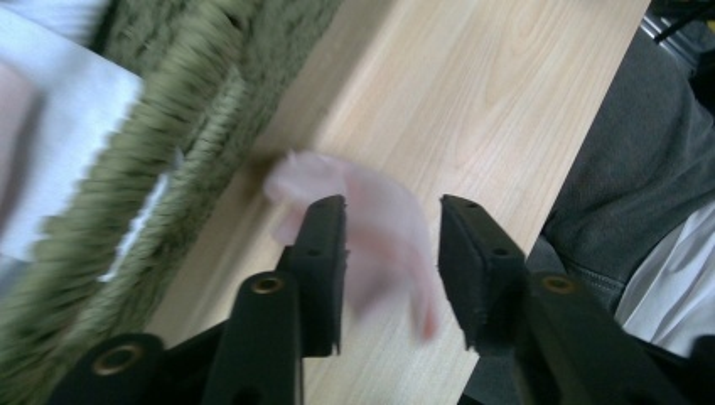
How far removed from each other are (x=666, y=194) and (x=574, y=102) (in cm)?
18.1

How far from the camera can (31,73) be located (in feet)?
0.44

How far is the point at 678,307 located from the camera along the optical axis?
0.933ft

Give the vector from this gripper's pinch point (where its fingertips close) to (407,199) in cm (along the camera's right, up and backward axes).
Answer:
(1.8, 0.9, -8.8)

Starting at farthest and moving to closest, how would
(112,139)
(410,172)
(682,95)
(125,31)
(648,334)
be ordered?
(682,95), (648,334), (410,172), (125,31), (112,139)

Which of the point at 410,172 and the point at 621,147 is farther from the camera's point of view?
the point at 621,147

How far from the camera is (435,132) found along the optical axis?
20.7 cm

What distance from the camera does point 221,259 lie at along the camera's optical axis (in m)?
0.18

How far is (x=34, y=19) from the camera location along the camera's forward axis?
0.448ft

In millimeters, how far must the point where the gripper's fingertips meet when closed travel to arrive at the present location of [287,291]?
51

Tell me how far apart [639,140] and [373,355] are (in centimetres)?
31.0

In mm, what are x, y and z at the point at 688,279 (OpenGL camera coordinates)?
(262, -61, -287)

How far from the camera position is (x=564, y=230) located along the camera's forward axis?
36.2 cm

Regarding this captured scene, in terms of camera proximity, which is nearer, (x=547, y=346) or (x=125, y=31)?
(x=547, y=346)

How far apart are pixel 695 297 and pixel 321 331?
1.116 feet

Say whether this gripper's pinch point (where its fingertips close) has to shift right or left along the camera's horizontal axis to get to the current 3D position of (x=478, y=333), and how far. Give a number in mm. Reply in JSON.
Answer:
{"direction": "right", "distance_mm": 17}

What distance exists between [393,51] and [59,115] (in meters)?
0.16

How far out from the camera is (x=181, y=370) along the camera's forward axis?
0.203 ft

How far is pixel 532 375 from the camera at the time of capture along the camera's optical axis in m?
0.07

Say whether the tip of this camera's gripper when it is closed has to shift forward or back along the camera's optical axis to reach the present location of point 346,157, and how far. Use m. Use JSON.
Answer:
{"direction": "forward", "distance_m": 0.080}

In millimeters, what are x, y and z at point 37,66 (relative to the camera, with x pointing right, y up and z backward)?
(-118, 50, -134)

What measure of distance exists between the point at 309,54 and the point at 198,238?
0.350 ft

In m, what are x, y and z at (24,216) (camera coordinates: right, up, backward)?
(-0.120, -0.005, -0.130)

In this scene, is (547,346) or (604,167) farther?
(604,167)

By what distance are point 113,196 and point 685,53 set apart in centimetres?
162.9

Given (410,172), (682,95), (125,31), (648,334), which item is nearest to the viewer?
(125,31)

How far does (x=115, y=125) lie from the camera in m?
0.15
